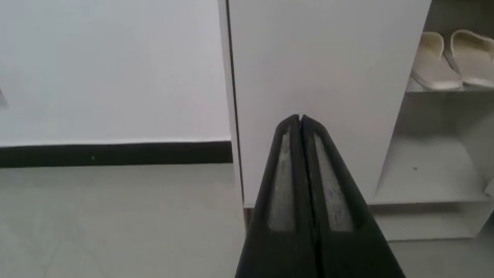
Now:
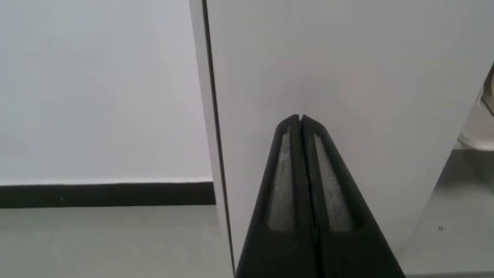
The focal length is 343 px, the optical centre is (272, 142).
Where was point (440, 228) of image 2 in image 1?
[414, 168]
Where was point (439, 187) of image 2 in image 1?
[415, 139]
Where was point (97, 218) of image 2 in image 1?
[123, 173]
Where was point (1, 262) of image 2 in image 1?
[45, 208]
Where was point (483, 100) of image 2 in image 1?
[444, 55]
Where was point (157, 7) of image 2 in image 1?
out of view
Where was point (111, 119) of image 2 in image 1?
[138, 83]
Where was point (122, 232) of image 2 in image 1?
[145, 184]
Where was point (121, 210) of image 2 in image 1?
[143, 167]
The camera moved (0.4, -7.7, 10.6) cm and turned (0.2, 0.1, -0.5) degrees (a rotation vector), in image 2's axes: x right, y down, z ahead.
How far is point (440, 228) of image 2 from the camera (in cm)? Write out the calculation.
Same point in image 1: (414, 168)
Lens distortion: small
Corrected for the turn = (414, 168) rotated by (-0.2, -0.1, 0.5) degrees = (413, 170)
Parallax in y = 170 − 228 = -58 px
Pixels from centre = 170 − 142 = 28 px
Depth = (focal length × move down − pixels from centre × move ahead) / parallax = (343 × (-7.7) − 28 × 10.6) / (-58) = (-2641.1 − 296.8) / (-58) = -2937.9 / (-58) = 50.7 cm
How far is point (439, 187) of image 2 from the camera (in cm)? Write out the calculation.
Same point in image 1: (415, 139)
Lens distortion: small
Corrected for the turn = (415, 139) rotated by (-0.2, -0.1, 0.5) degrees = (414, 141)
Parallax in y = 141 − 187 = -46 px
Pixels from centre = 141 − 142 = -1 px
Depth = (focal length × move down − pixels from centre × move ahead) / parallax = (343 × (-7.7) − (-1) × 10.6) / (-46) = (-2641.1 − (-10.6)) / (-46) = -2630.5 / (-46) = 57.2 cm
